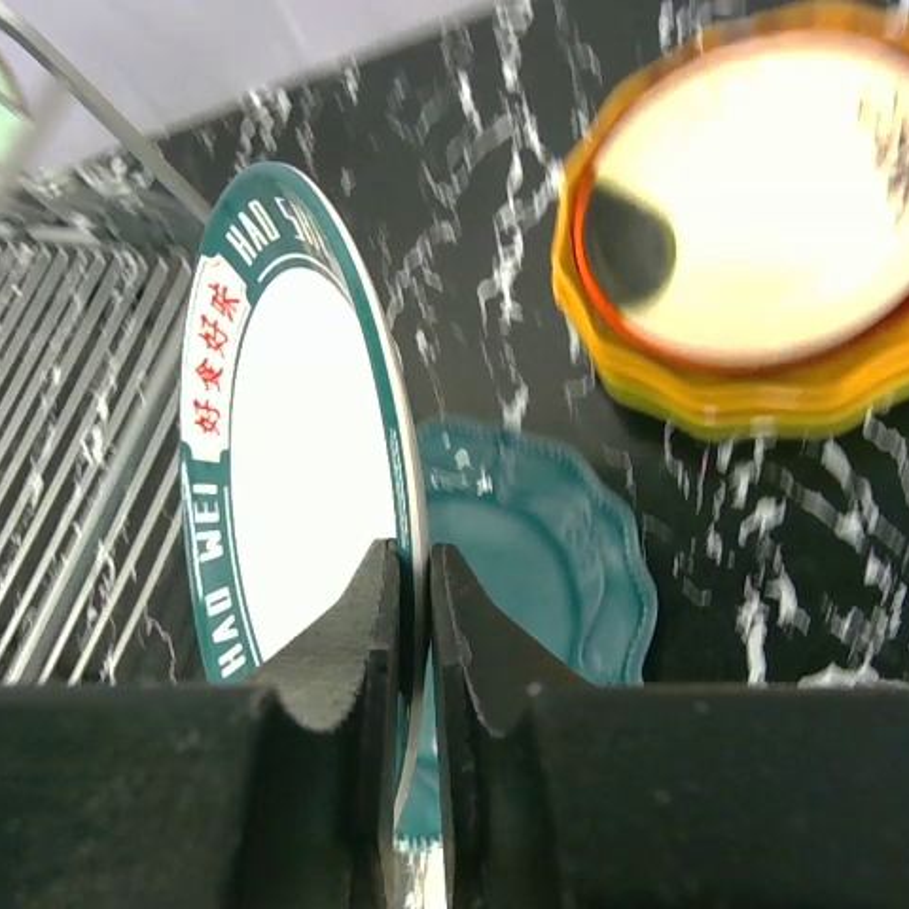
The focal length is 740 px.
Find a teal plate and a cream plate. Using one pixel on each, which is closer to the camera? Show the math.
Teal plate: at (550, 540), depth: about 36.2 cm
Cream plate: at (798, 156), depth: about 32.8 cm
Depths: 32.8 < 36.2
Closer: cream plate
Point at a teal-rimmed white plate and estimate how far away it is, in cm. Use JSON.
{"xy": [300, 472], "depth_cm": 20.1}
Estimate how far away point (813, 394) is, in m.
0.306
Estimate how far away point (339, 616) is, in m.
0.102
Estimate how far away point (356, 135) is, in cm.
55.3
